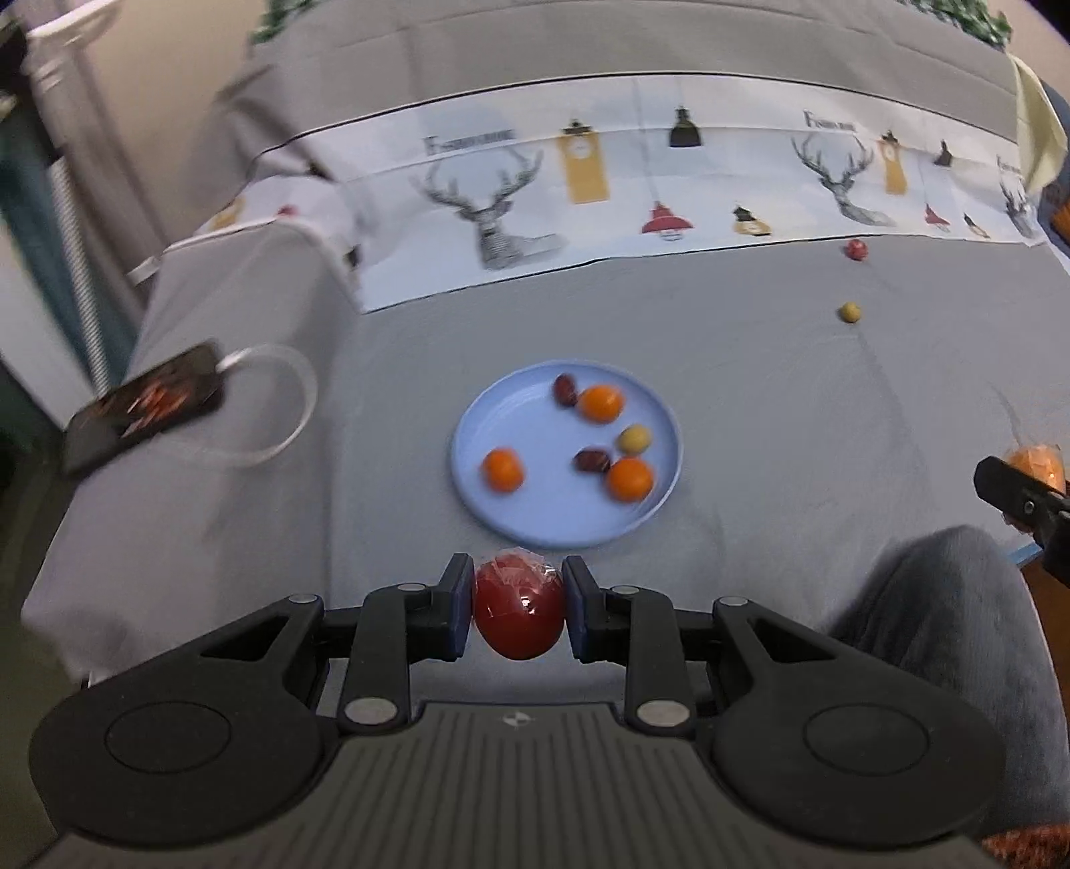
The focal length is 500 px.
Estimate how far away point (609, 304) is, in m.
0.562
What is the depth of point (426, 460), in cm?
45.8
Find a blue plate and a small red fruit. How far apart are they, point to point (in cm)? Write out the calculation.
Blue plate: at (529, 522), depth ≈ 40.1 cm
Small red fruit: at (857, 250), depth ≈ 56.3 cm
Offset in the image plane ≈ 59.6 cm
Depth offset = 56.3 - 40.1 = 16.2 cm
Straight-line distance = √(offset in the image plane² + depth offset²) = √(59.6² + 16.2²) = 61.8 cm
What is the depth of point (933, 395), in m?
0.421
